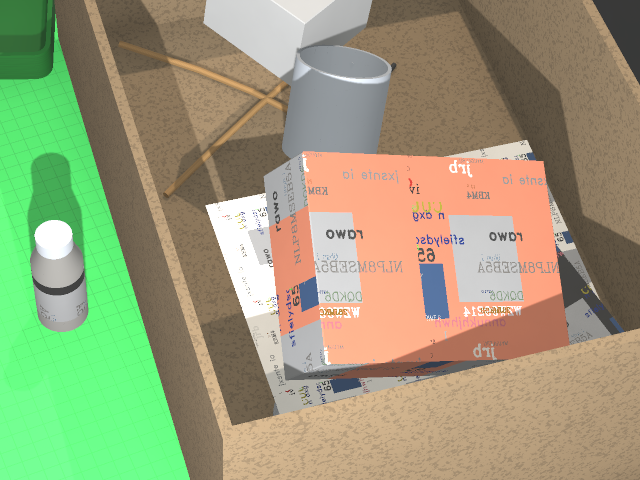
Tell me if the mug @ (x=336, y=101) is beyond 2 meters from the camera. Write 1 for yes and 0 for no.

0

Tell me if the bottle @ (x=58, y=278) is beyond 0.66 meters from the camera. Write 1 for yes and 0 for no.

1

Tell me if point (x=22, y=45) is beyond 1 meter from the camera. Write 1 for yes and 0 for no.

1

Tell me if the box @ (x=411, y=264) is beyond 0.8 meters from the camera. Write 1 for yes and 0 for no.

1

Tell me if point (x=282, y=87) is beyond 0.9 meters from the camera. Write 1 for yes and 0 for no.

1

